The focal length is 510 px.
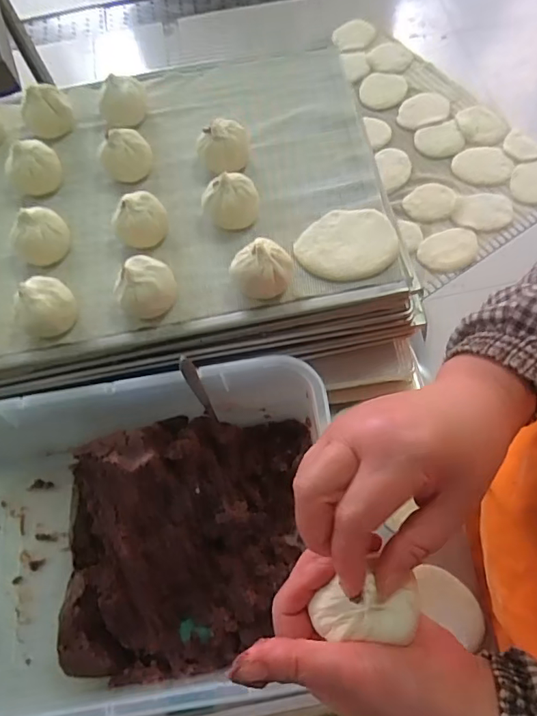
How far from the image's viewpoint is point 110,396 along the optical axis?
1.583ft

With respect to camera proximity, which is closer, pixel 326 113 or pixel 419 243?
pixel 326 113

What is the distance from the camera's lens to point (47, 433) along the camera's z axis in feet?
1.747

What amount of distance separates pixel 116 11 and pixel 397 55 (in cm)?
180.6

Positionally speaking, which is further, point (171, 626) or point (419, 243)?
point (419, 243)

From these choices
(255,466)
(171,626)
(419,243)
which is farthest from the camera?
(419,243)

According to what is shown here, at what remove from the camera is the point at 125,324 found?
0.515 metres

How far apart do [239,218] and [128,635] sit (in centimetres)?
42.2

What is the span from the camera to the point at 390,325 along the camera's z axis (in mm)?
521

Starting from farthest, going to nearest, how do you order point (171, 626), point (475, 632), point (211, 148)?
point (211, 148) → point (171, 626) → point (475, 632)

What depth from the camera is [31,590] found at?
522 mm

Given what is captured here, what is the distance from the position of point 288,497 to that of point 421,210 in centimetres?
56.9

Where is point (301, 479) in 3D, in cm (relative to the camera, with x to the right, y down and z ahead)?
(1.6, 5.8, 23.1)

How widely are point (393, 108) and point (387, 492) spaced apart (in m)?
0.966

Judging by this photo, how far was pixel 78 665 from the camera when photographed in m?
0.448

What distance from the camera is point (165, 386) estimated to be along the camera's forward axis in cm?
48.3

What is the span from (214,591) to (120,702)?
143mm

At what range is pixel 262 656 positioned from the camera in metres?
0.213

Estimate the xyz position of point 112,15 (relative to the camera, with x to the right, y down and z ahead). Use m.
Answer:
(-0.640, -1.414, 2.444)

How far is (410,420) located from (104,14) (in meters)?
2.738

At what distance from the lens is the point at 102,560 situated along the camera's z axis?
1.564 ft

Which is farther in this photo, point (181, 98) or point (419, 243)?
point (419, 243)

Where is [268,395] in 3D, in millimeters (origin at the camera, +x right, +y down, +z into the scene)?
(1, 41, 507)
